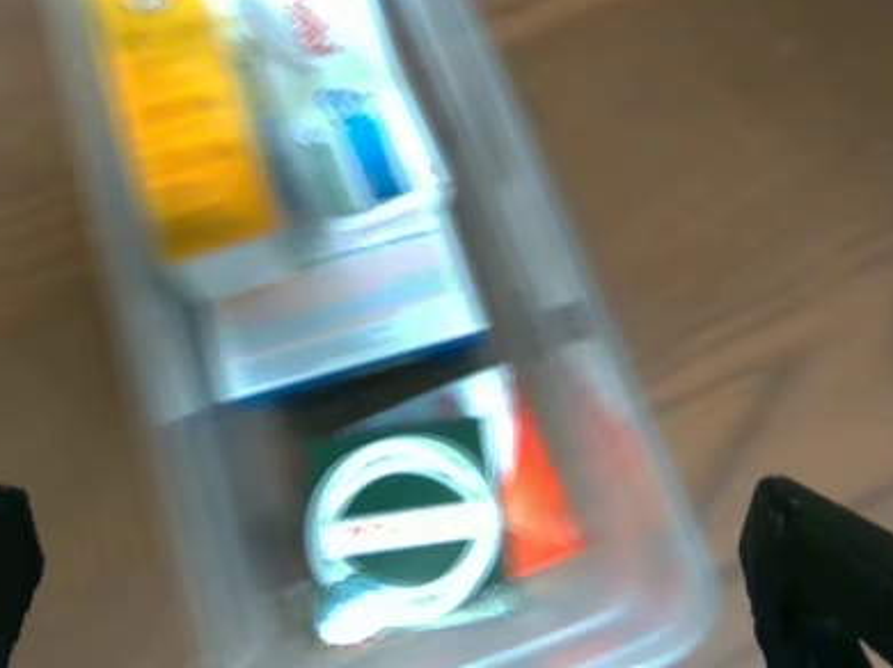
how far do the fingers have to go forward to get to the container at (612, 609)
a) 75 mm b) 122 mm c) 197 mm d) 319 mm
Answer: b
